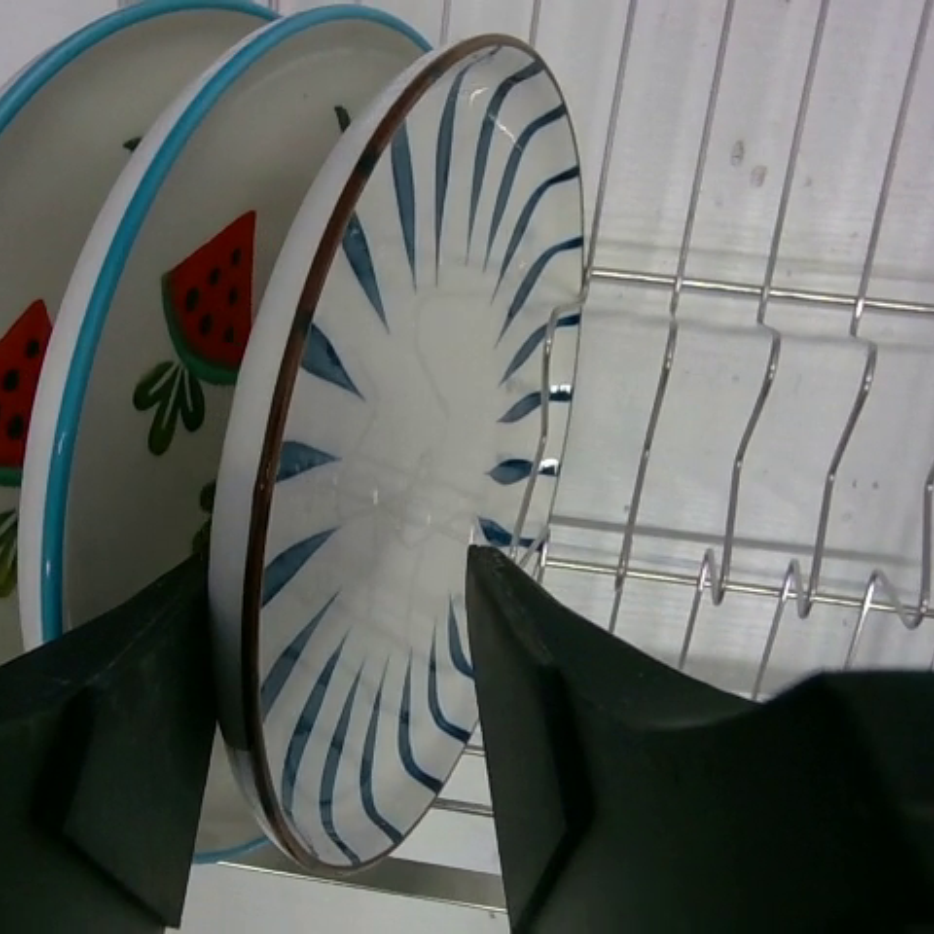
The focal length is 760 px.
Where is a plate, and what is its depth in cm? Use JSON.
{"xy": [384, 432], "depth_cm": 16.9}
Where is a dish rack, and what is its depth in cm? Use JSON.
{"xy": [773, 516], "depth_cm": 29.7}
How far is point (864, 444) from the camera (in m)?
0.287
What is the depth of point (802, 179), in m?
0.266
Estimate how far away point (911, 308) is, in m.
0.273
